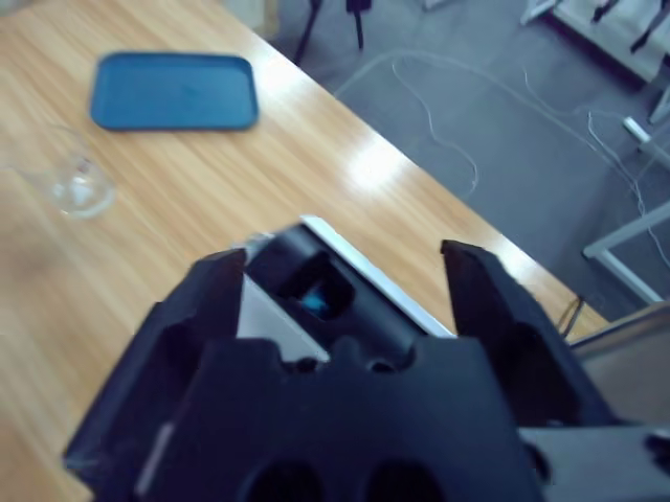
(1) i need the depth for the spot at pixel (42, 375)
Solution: 306 millimeters
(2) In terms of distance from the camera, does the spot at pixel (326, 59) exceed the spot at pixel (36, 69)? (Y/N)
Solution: Y
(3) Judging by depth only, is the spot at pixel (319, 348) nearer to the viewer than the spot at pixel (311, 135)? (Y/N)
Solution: Y
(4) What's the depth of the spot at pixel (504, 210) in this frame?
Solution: 1631 millimeters
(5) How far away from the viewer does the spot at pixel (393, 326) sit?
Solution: 173 millimeters
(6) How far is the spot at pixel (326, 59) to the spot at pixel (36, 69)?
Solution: 1690 millimeters
